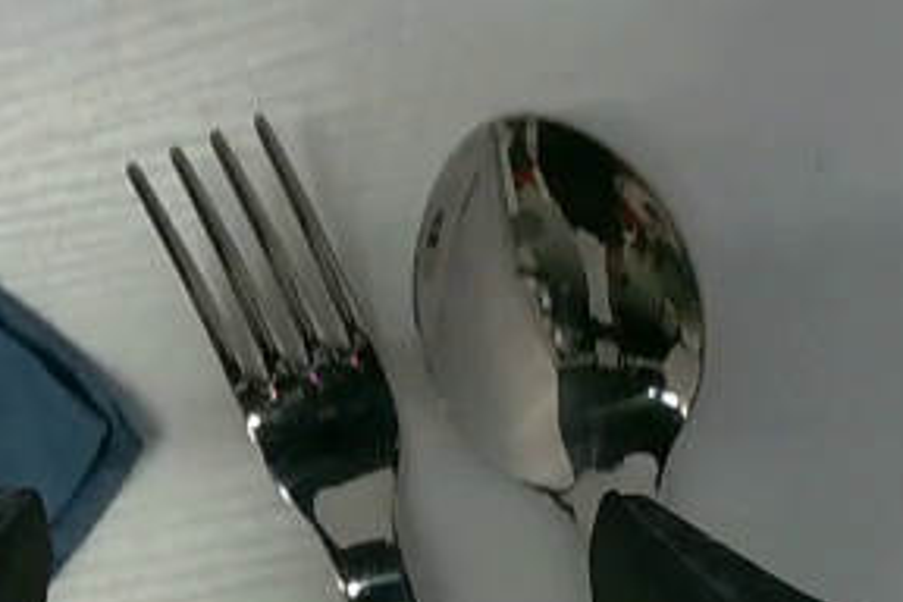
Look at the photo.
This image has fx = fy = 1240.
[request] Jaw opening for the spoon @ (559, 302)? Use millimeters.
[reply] Approximately 45 millimeters
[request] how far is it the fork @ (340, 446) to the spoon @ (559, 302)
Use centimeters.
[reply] Approximately 4.4 centimeters
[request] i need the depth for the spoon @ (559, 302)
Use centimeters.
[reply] Approximately 17.1 centimeters
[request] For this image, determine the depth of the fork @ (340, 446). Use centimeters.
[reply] Approximately 19.6 centimeters
